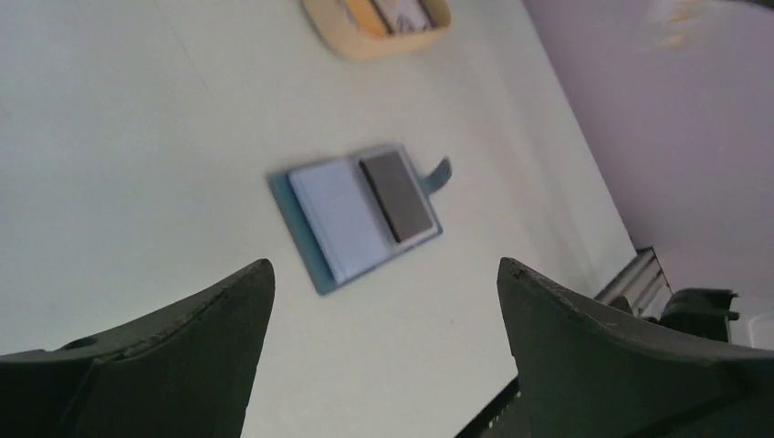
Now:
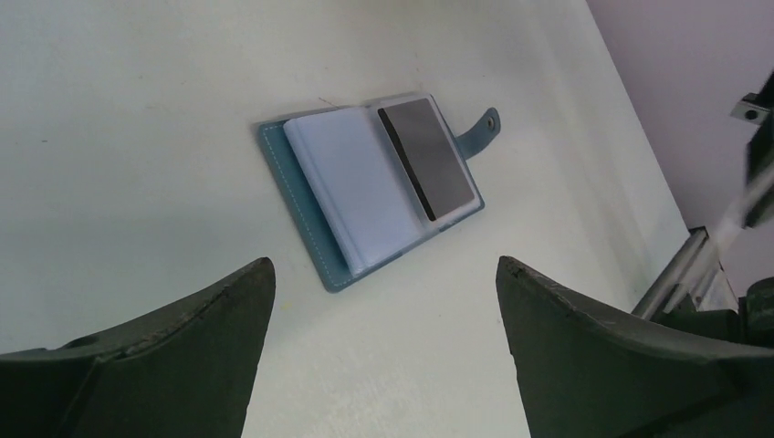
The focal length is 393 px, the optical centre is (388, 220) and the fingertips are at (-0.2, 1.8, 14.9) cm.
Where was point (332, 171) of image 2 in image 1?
[323, 207]
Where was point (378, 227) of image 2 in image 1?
[356, 248]
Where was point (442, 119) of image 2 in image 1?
[409, 166]
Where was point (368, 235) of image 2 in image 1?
[348, 254]
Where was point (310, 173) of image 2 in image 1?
[307, 209]
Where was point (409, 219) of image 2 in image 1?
[380, 242]
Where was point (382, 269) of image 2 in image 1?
[360, 280]
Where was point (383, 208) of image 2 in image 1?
[360, 233]
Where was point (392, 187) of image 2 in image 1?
[367, 218]
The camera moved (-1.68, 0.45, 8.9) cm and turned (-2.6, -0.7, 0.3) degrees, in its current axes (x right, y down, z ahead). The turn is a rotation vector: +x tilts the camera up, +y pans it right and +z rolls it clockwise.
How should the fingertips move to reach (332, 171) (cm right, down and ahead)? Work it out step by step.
In image 1: (323, 207)
Lens distortion: small, but there's too little parallax to triangulate reliably
Estimated depth ≈ 23.2 cm
Right of the camera = (x - centre x) * depth / focal length = (332 - 388) * 23.2 / 393 = -3.3 cm
Down from the camera = (y - centre y) * depth / focal length = (171 - 220) * 23.2 / 393 = -2.9 cm
Offset = (right, down, depth) - fingertips = (-3.3, -2.9, 23.2) - (-0.2, 1.8, 14.9) = (-3.1, -4.7, 8.3) cm
Would the fingertips close on that exact spot? no
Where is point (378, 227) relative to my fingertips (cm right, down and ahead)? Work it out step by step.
In image 1: (356, 248)
Lens distortion: small
Corrected for the turn = (356, 248) rotated by (2.6, 0.7, -0.3) degrees = (361, 230)
Parallax in x = 361 - 378 = -17 px
Pixels from centre = 361 - 388 = -27 px
Depth = (focal length * move right - pixels from centre * move ahead) / parallax = (393 * (-1.68) - (-27) * 8.9) / (-17) = (-660.24 - (-240.3)) / (-17) = -419.94 / (-17) = 24.7 cm
Right of the camera = (x - centre x) * depth / focal length = (378 - 388) * 24.7 / 393 = -0.6 cm
Down from the camera = (y - centre y) * depth / focal length = (227 - 220) * 24.7 / 393 = 0.4 cm
Offset = (right, down, depth) - fingertips = (-0.6, 0.4, 24.7) - (-0.2, 1.8, 14.9) = (-0.4, -1.4, 9.8) cm
Would the fingertips close on that exact spot? no
